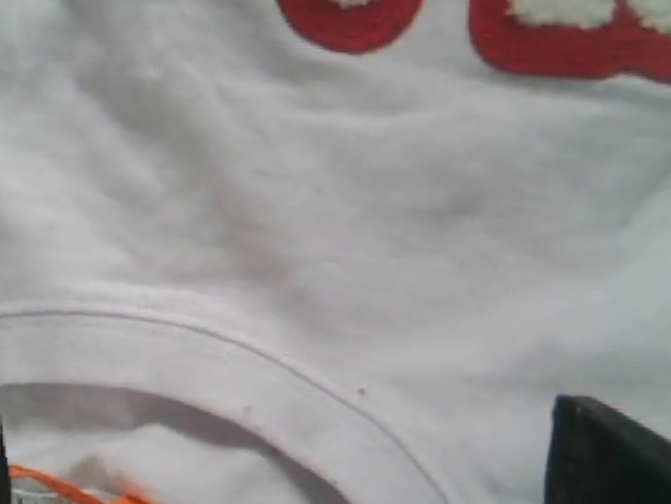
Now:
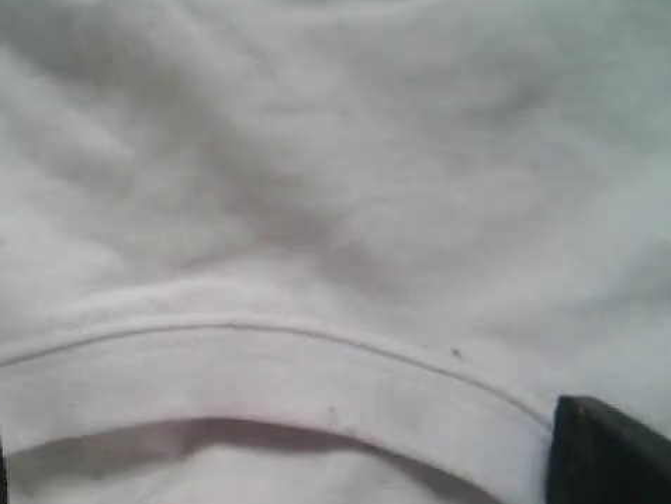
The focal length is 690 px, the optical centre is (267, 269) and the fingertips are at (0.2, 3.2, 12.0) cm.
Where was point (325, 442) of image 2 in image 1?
[238, 440]
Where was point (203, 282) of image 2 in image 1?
[186, 292]
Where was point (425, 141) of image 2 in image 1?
[375, 223]
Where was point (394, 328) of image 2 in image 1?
[319, 361]
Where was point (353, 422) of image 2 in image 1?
[262, 423]
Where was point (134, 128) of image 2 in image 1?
[165, 170]
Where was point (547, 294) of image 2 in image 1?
[447, 364]
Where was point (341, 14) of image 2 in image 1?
[332, 120]
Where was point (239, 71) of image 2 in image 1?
[247, 144]
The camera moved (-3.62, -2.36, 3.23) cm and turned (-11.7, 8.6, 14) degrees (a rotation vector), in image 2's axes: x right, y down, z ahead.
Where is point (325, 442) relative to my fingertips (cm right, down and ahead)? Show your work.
In image 1: (238, 440)
Lens distortion: small
Without the rotation = (238, 440) rotated by (11.7, -8.6, -14) degrees = (161, 313)
Parallax in x = 161 − 325 = -164 px
Pixels from centre = 161 − 267 = -106 px
Depth = (focal length × move right − pixels from centre × move ahead) ÷ parallax = (690 × (-3.62) − (-106) × 3.23) ÷ (-164) = (-2497.8 − (-342.38)) ÷ (-164) = -2155.42 ÷ (-164) = 13.1 cm
Right of the camera = (x − centre x) × depth ÷ focal length = (325 − 267) × 13.1 ÷ 690 = 1.1 cm
Down from the camera = (y − centre y) × depth ÷ focal length = (442 − 269) × 13.1 ÷ 690 = 3.3 cm
From the fingertips = (right, down, depth) − fingertips = (1.1, 3.3, 13.1) − (0.2, 3.2, 12.0) = (0.9, 0.1, 1.1) cm
Between the fingers? maybe
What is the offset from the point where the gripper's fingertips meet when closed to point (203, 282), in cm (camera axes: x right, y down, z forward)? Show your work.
In image 1: (186, 292)
Lens distortion: small
Without the rotation = (186, 292) rotated by (11.7, -8.6, -14) degrees = (68, 183)
Parallax in x = 68 − 203 = -135 px
Pixels from centre = 68 − 267 = -199 px
Depth = (focal length × move right − pixels from centre × move ahead) ÷ parallax = (690 × (-3.62) − (-199) × 3.23) ÷ (-135) = (-2497.8 − (-642.77)) ÷ (-135) = -1855.03 ÷ (-135) = 13.7 cm
Right of the camera = (x − centre x) × depth ÷ focal length = (203 − 267) × 13.7 ÷ 690 = -1.3 cm
Down from the camera = (y − centre y) × depth ÷ focal length = (282 − 269) × 13.7 ÷ 690 = 0.3 cm
From the fingertips = (right, down, depth) − fingertips = (-1.3, 0.3, 13.7) − (0.2, 3.2, 12.0) = (-1.5, -2.9, 1.7) cm
Between the fingers? no
